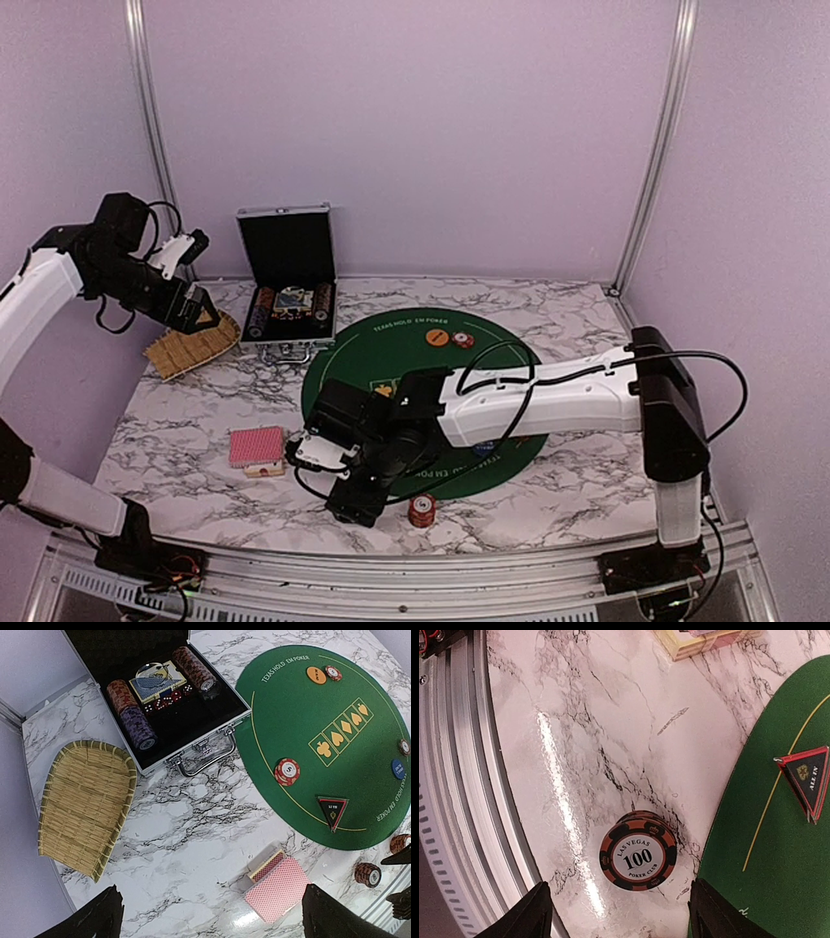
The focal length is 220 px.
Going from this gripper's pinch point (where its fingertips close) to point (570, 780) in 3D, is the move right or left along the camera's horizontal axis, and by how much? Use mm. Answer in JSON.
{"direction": "left", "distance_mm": 33}

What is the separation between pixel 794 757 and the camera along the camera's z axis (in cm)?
12.9

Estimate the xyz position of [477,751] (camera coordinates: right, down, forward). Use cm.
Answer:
(-11.0, -2.4, 14.6)

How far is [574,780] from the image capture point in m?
0.143

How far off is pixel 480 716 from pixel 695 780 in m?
0.166

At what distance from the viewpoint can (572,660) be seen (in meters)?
0.138

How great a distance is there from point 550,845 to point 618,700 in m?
0.110

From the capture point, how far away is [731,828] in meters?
0.139

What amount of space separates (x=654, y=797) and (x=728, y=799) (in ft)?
0.172

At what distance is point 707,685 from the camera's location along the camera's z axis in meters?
0.136

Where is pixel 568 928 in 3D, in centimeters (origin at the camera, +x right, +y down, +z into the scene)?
(-4.2, 12.0, 15.2)

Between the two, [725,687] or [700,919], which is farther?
[725,687]

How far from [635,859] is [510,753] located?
111mm

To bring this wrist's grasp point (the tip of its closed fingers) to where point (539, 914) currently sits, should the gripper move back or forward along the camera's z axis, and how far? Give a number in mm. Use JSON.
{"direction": "back", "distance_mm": 17}

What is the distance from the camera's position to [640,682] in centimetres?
13.8

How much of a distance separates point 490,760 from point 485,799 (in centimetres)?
3.0

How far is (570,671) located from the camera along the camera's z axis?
0.139 metres

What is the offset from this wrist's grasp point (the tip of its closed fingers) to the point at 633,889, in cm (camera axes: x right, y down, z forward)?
(0.6, 0.5, 1.4)

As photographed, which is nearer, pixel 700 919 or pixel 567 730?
pixel 700 919

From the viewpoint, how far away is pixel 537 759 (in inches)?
5.64

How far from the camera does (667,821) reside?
14.2 cm

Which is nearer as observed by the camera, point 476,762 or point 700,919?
point 700,919

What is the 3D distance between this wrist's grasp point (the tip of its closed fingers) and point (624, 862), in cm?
1.7

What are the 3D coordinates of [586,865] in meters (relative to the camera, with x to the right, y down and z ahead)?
(-0.023, 0.058, 0.147)

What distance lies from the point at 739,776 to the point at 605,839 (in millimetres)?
100
